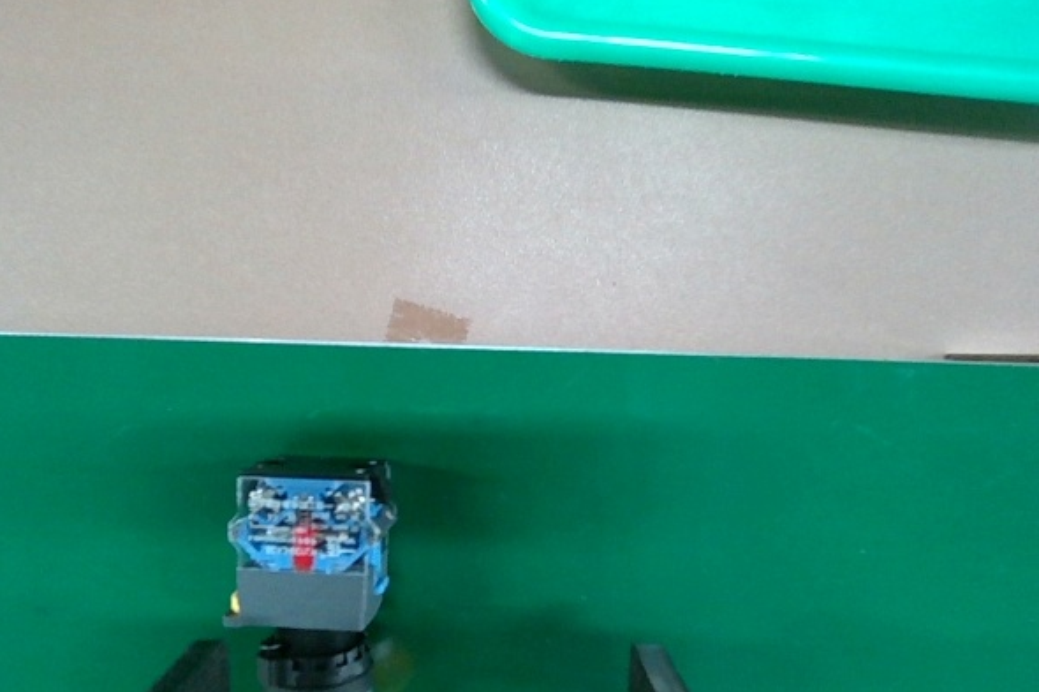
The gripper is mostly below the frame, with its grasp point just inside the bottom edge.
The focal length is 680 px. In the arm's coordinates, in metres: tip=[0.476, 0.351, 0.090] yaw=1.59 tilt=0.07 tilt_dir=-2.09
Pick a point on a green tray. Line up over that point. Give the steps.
Green tray: at (965, 43)
Spot straight below the gripper: (445, 622)
Gap right in the image ≈ 0.174 m
Gap up in the image ≈ 0.179 m
Image right, in the arm's axes = (cos(yaw), sin(yaw)) = (cos(1.59), sin(1.59)) = (-0.019, 1.000)
Image up, in the arm's axes = (-sin(yaw), cos(yaw)) = (-1.000, -0.019)
Move = gap right · image right + gap up · image up = 0.174 · (-0.019, 1.000) + 0.179 · (-1.000, -0.019) = (-0.182, 0.171) m
Target = tip + move = (0.476, 0.351) + (-0.182, 0.171) = (0.294, 0.522) m
Distance to move = √((-0.182)² + 0.171²) = 0.250 m
Already lined up (within 0.02 m)? 0.250 ≥ 0.02, so no
